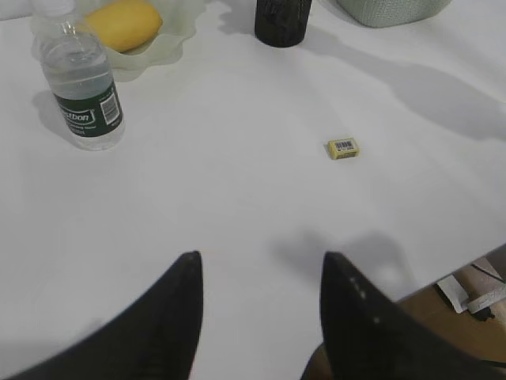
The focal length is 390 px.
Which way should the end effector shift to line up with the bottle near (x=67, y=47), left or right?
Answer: left
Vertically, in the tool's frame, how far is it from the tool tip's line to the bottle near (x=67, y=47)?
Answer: up 2.1 inches
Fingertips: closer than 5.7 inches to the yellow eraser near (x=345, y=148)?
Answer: nope
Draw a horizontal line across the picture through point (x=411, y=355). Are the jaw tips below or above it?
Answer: above
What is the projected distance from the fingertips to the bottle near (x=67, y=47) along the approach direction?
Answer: approx. 10.2 inches
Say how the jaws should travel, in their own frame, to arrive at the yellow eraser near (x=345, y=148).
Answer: right 4.0 inches / down 2.3 inches / forward 12.9 inches
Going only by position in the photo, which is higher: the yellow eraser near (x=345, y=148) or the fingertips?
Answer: the yellow eraser near (x=345, y=148)
